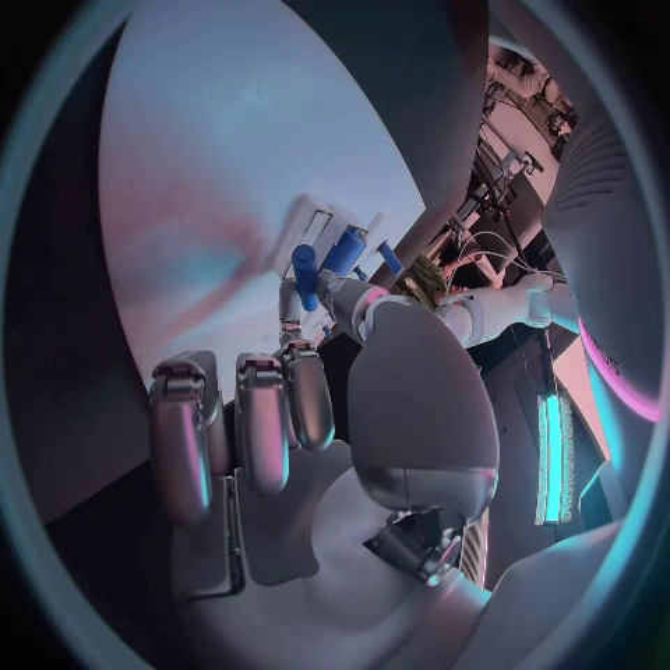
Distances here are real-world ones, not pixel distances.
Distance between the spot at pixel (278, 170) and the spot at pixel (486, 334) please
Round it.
19 in

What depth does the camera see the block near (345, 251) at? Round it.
6 in

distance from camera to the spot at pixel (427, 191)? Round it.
10 in

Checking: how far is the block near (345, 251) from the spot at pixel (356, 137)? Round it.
3 in

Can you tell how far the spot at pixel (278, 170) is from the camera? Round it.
3 in

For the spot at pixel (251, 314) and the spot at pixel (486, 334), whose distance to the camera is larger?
the spot at pixel (486, 334)

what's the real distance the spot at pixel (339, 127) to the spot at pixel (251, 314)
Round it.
6 in

